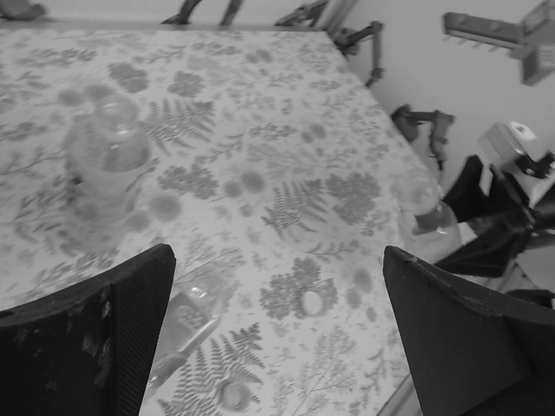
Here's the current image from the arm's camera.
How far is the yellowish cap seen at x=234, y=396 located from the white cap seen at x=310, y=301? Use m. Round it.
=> 0.16 m
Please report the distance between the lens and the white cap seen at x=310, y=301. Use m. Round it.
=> The depth is 0.49 m.
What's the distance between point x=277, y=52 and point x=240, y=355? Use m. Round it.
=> I'd say 0.62 m.
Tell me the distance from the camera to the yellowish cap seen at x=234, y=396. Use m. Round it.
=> Maybe 0.38 m.
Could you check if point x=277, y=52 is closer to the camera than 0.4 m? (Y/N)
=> N
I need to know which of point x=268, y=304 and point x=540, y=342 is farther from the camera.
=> point x=268, y=304
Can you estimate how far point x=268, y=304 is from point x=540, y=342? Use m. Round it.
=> It comes to 0.41 m.
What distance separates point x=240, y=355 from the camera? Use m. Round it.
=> It's roughly 0.41 m from the lens.
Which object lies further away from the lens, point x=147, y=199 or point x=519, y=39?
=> Point x=519, y=39 lies farther out.
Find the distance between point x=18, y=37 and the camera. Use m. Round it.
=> Close to 0.46 m.
